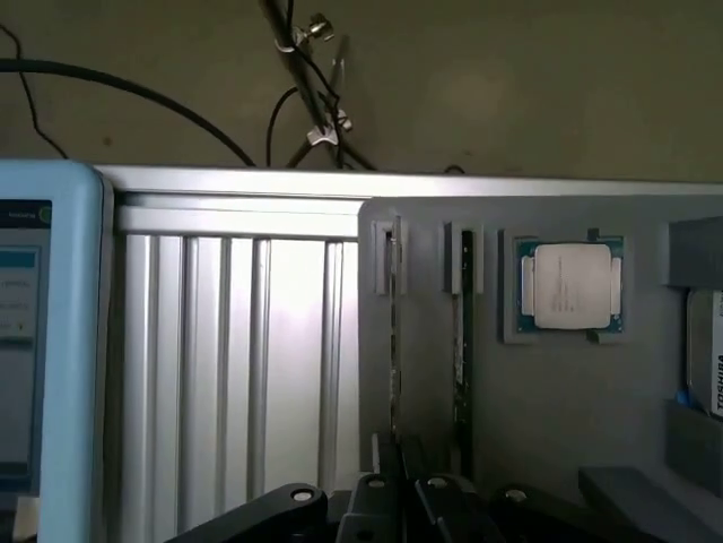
The spot at pixel (591, 318) is it farther from camera than the spot at pixel (519, 108)? Format: JSON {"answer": false}
Which is further off, the spot at pixel (19, 148) or the spot at pixel (571, 326)? Format: JSON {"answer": "spot at pixel (19, 148)"}
I'd like the distance from the camera to the spot at pixel (647, 410). In mm, please. Format: JSON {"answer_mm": 228}
Please determine how far apart the spot at pixel (591, 318) and the spot at pixel (519, 108) are. In mm, please. Format: JSON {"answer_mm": 1000}
I need to know which of the spot at pixel (463, 128) and the spot at pixel (314, 436) is farther from the camera. Format: JSON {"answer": "spot at pixel (463, 128)"}
